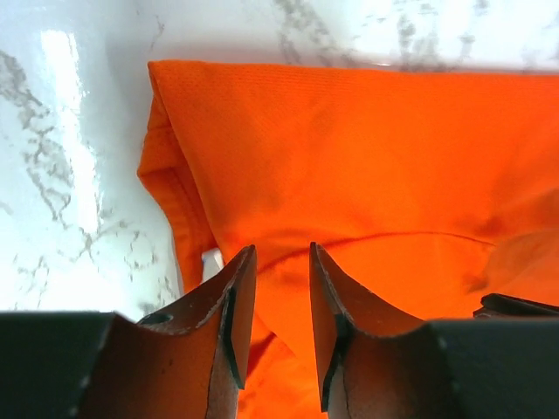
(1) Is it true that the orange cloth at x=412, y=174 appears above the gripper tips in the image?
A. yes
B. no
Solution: A
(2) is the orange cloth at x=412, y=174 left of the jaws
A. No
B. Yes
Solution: A
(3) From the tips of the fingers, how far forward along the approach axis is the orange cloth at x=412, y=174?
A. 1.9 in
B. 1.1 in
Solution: A
